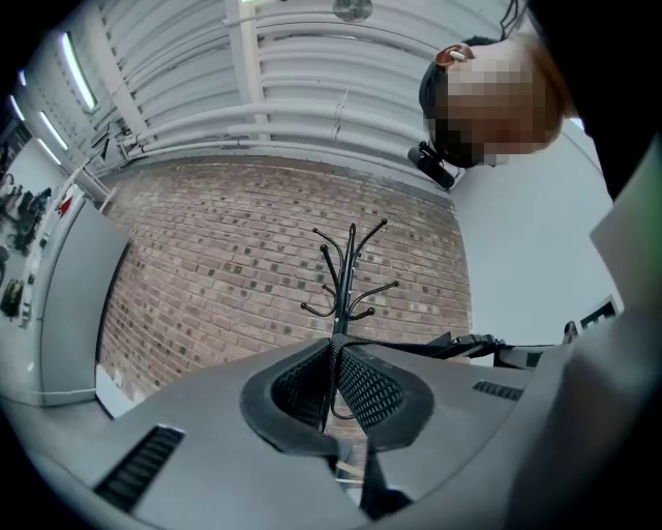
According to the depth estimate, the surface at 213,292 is 72.0cm from the camera.
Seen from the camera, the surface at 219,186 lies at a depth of 99.3cm.
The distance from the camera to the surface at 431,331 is 75.5cm.
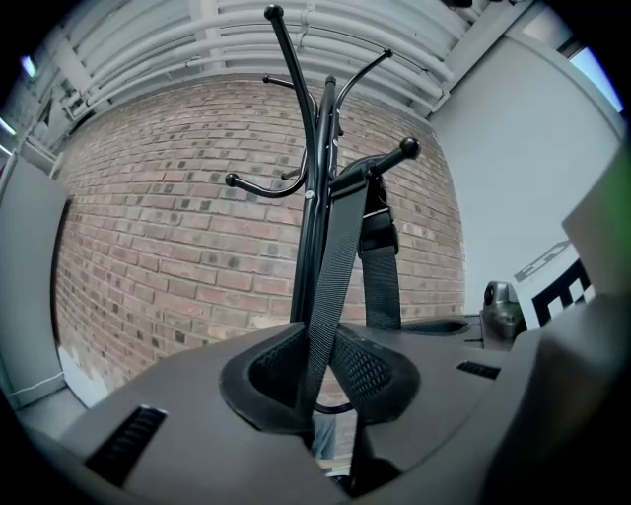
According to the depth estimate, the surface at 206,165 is 45.9cm from the camera.
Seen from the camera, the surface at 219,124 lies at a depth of 49.6cm.
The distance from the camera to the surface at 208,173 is 45.7cm.
